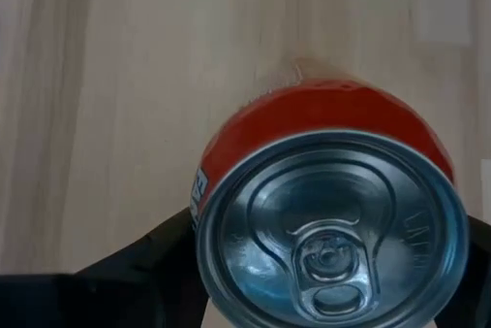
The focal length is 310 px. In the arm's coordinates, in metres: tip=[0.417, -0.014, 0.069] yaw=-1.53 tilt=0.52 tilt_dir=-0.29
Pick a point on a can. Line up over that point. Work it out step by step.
Can: at (328, 213)
Spot straight below the gripper: (305, 211)
Gap right in the picture ≈ -0.008 m (as if seen from straight overhead; perspective puts the point's pixel right of the landing spot)
Gap up in the picture ≈ 0.001 m
Picture right, in the arm's axes = (cos(yaw), sin(yaw)) = (cos(-1.53), sin(-1.53)) = (0.041, -0.999)
Picture up, in the arm's axes = (-sin(yaw), cos(yaw)) = (0.999, 0.041)
Move = gap right · picture right + gap up · picture up = -0.008 · (0.041, -0.999) + 0.001 · (0.999, 0.041) = (0.001, 0.008) m
New position = tip + move = (0.417, -0.014) + (0.001, 0.008) = (0.418, -0.006) m
Distance to move = √(0.001² + 0.008²) = 0.008 m
Lined up already (within 0.02 m)? 0.008 < 0.02, so yes
